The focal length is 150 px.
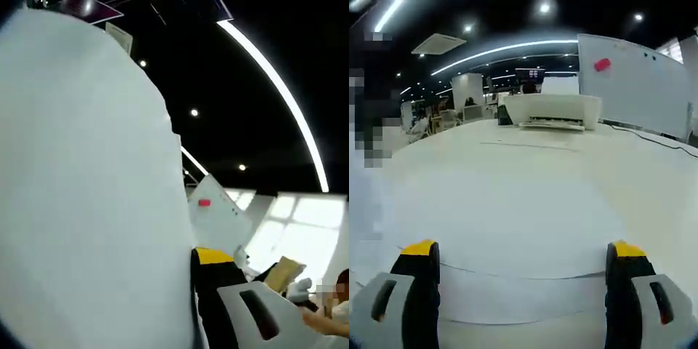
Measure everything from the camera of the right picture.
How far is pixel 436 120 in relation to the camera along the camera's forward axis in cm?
346.4

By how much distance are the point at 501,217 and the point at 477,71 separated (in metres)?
5.885

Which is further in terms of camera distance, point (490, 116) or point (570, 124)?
point (490, 116)

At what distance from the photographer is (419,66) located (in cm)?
261.8

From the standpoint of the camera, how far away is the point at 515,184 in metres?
0.223

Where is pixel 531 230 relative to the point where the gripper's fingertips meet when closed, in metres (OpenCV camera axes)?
(-0.003, -0.003, 0.016)

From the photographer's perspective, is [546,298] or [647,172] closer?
[546,298]

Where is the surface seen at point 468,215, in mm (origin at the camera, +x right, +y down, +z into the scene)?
(-63, 47, 163)

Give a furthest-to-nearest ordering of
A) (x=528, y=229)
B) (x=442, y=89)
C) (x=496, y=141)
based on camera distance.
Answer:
(x=442, y=89)
(x=496, y=141)
(x=528, y=229)

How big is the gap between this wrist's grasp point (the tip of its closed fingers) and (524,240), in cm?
1.2

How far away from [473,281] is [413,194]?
0.619ft

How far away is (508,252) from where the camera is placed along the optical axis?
0.393 ft

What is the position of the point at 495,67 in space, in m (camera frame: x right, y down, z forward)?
(-1.007, -3.773, 4.401)

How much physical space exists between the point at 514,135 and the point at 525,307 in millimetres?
488

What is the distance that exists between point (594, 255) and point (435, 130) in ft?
14.272

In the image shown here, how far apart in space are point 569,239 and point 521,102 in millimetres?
617

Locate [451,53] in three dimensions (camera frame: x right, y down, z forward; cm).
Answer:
(-182.6, -311.7, 267.9)

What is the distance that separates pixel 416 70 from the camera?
2.797 m

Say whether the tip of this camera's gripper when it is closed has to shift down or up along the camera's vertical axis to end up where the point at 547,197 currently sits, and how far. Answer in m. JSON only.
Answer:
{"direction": "up", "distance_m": 0.028}

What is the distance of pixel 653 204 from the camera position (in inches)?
6.01

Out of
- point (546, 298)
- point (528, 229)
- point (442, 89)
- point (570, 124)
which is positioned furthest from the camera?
point (442, 89)

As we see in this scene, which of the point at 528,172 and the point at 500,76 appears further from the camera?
the point at 500,76

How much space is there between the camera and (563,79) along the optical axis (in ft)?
2.502

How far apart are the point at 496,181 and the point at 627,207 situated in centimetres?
18.9

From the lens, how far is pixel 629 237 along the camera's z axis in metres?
0.116

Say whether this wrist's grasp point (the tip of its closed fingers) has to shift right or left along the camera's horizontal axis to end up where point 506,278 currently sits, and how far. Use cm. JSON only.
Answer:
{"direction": "left", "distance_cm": 2.3}

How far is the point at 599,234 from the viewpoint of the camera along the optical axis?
128mm
